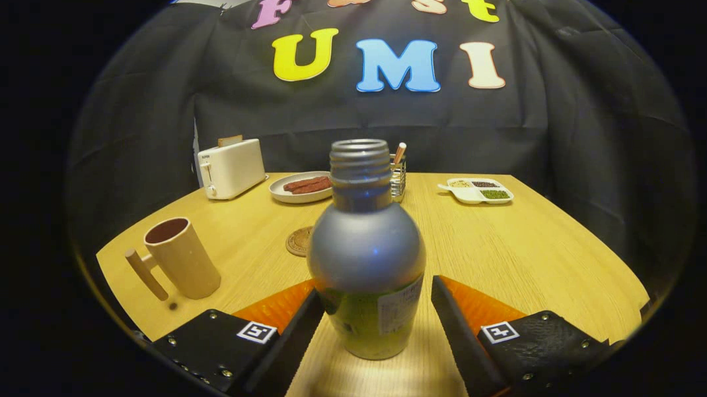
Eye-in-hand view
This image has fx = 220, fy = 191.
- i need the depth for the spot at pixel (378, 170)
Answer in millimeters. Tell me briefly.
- 93 mm from the camera.
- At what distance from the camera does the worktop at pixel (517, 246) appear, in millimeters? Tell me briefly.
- About 259 mm.
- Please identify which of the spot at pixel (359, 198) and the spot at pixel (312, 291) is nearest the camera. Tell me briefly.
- It's the spot at pixel (359, 198).
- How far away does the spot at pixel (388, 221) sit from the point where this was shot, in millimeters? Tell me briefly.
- About 98 mm.
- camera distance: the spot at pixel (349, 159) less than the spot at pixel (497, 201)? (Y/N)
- Y
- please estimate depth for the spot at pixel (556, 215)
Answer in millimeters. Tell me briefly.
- That's 312 mm.
